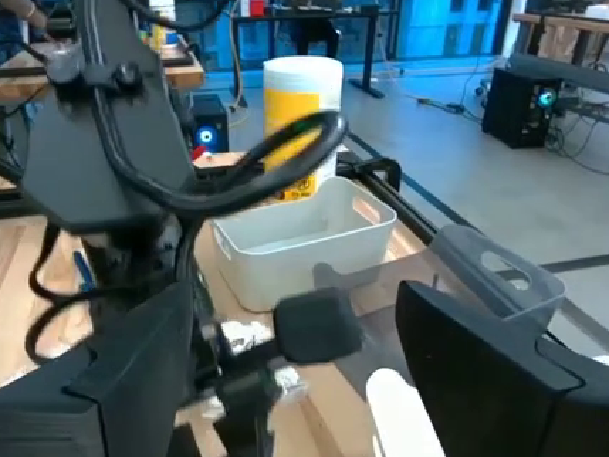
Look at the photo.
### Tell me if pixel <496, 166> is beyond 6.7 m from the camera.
No.

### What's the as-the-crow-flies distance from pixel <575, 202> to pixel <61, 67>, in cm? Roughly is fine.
311

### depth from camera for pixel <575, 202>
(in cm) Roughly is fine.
282

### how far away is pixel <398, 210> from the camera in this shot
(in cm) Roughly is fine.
70

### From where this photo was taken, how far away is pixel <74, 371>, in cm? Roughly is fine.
6

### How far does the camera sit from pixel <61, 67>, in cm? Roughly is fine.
18

